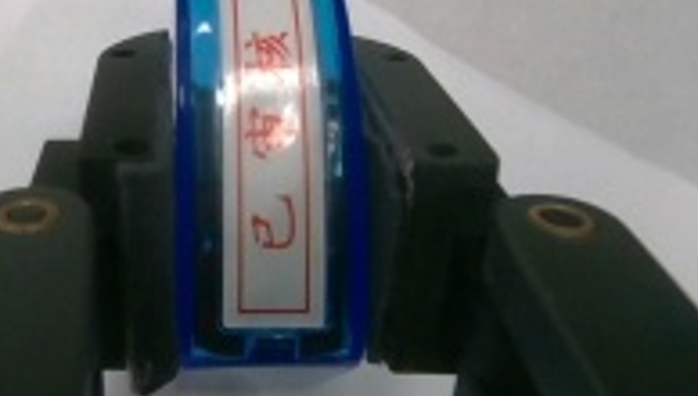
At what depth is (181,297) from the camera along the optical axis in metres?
0.093

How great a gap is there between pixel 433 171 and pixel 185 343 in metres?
0.037

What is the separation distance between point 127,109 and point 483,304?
0.150 feet

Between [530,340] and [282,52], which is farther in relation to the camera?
[282,52]

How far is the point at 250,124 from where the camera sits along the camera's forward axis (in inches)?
3.67

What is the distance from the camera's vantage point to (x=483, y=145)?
9.1 centimetres

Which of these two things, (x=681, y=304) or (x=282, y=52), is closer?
(x=681, y=304)

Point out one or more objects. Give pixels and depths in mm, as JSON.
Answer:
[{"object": "blue stamp", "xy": [268, 178], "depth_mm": 93}]

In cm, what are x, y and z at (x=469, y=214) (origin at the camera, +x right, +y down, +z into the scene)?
(1.2, 0.2, 8.8)

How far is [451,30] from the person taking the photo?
157mm

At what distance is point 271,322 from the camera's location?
0.095 metres

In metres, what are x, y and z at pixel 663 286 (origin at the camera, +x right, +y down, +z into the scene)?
(0.027, 0.008, 0.076)

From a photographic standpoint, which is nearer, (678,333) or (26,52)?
(678,333)

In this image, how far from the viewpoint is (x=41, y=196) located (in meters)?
0.077

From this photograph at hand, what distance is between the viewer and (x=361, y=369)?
0.134 metres

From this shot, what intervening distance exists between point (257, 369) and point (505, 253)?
3.6cm

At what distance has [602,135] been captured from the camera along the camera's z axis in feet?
0.529
